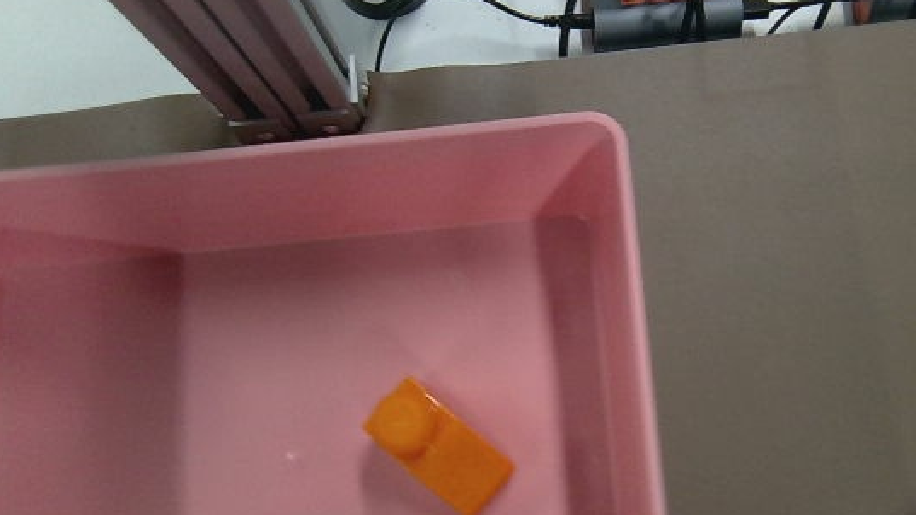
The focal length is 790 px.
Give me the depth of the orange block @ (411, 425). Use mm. Close to 327mm.
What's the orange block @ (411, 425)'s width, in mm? About 31mm, judging by the image.
